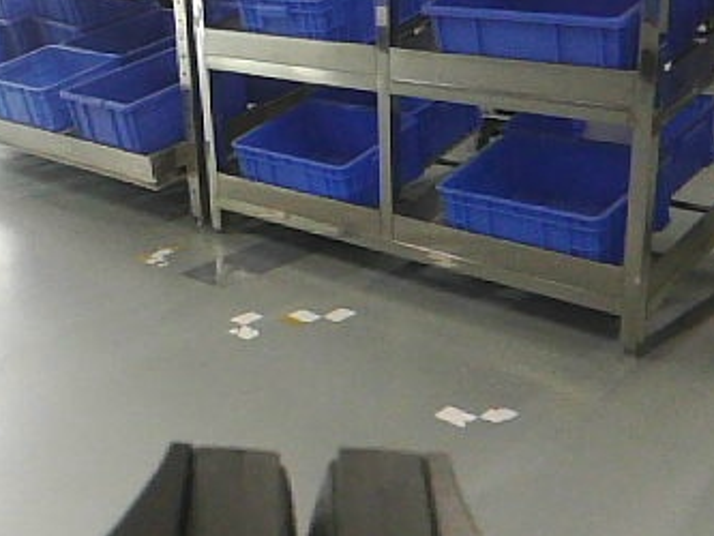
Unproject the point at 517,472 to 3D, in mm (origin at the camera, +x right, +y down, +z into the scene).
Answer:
(260, 334, 1746)

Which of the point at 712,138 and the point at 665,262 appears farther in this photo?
the point at 712,138

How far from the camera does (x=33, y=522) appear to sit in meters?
1.64

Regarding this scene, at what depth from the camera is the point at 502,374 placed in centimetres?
207.5

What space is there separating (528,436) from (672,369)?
0.38m

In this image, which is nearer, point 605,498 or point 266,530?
point 266,530

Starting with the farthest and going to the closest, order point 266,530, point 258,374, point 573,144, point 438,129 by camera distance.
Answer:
point 438,129
point 573,144
point 258,374
point 266,530

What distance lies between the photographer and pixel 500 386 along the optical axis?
2.02m

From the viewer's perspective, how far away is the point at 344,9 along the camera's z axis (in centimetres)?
245.2

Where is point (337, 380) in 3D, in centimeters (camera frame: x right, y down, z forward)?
(-3.8, 22.0, 206.0)

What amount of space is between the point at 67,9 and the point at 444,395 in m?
2.25

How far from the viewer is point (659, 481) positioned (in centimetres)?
172.0

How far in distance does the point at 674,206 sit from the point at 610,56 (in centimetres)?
57.6

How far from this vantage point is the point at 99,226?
294.1cm

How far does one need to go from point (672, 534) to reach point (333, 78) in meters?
1.29

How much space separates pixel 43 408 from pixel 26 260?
837 mm

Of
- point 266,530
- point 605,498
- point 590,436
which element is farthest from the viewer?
point 590,436

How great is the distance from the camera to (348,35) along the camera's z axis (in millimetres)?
2481

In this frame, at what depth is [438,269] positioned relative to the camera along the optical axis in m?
2.58

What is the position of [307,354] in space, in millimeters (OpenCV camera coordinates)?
(-101, 178, 2165)

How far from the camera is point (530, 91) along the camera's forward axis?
6.923ft

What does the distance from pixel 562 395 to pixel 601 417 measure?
0.09 metres
